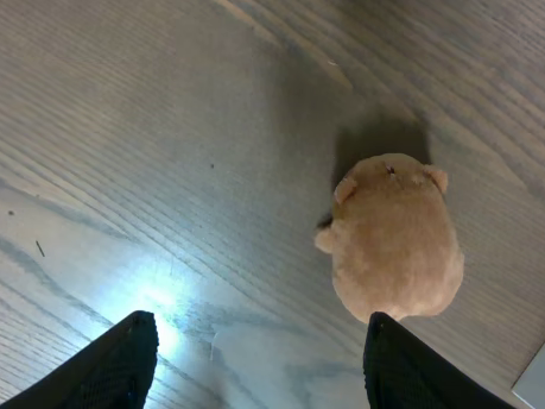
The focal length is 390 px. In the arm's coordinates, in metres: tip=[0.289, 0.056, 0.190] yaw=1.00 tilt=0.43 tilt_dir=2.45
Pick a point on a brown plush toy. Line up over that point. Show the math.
Brown plush toy: at (387, 238)
Going straight down, the gripper lands at: (238, 232)
Error right in the picture ≈ 0.083 m
Error up in the picture ≈ 0.007 m
Picture right, in the arm's axes = (cos(yaw), sin(yaw)) = (cos(1.00), sin(1.00)) = (0.540, 0.841)
Picture up, in the arm's axes = (-sin(yaw), cos(yaw)) = (-0.841, 0.540)
Move = error right · picture right + error up · picture up = 0.083 · (0.540, 0.841) + 0.007 · (-0.841, 0.540) = (0.039, 0.074) m
New position = tip + move = (0.289, 0.056) + (0.039, 0.074) = (0.328, 0.130) m
Distance to move = √(0.039² + 0.074²) = 0.084 m
Lined up before moving (within 0.02 m)? 0.084 ≥ 0.02, so no
